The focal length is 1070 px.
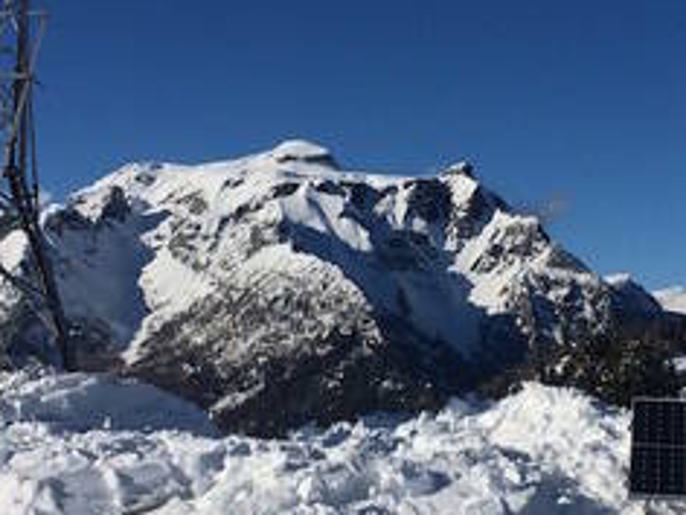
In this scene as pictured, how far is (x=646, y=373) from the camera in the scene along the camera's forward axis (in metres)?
45.6

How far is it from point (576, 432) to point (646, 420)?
12.2 ft

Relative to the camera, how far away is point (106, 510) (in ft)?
45.3

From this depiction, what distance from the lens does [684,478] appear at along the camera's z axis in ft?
45.5

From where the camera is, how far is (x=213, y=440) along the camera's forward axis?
1619 centimetres

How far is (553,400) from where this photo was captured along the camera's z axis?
2078cm

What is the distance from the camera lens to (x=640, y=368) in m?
45.5

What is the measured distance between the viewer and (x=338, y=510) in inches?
506

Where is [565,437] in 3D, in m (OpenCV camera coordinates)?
(3.93, 3.16, 18.80)

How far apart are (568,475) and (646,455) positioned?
246 centimetres

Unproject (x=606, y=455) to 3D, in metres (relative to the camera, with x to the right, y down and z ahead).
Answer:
(4.32, 3.23, 17.45)

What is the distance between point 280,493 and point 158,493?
1.97 meters

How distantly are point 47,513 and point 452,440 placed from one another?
24.4ft

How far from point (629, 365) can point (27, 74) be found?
31025mm

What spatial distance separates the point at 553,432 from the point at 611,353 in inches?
1188

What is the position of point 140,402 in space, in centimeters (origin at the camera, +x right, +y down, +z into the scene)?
(-392, 283, 2151)

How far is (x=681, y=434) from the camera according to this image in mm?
14904

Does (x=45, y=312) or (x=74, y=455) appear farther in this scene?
(x=45, y=312)

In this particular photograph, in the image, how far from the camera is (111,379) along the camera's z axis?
72.0 ft
